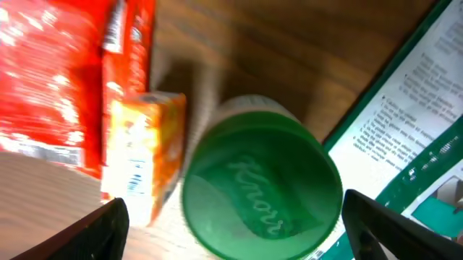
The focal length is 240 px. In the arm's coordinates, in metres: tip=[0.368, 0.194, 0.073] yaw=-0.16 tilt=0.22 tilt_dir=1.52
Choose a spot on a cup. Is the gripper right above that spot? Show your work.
Cup: at (261, 189)
Where the gripper would land: (228, 214)
Gap right in the image ≈ 0.013 m
Gap up in the image ≈ 0.011 m
Image right, in the arm's axes = (cos(yaw), sin(yaw)) = (cos(-0.16), sin(-0.16)) = (0.987, -0.159)
Image up, in the arm's axes = (-sin(yaw), cos(yaw)) = (0.159, 0.987)
Move = gap right × image right + gap up × image up = 0.013 × (0.987, -0.159) + 0.011 × (0.159, 0.987) = (0.015, 0.009) m
New position = tip + move = (0.368, 0.194) + (0.015, 0.009) = (0.383, 0.203) m
Length of the move = √(0.015² + 0.009²) = 0.017 m
Lined up (within 0.02 m)? 0.017 < 0.02, so yes
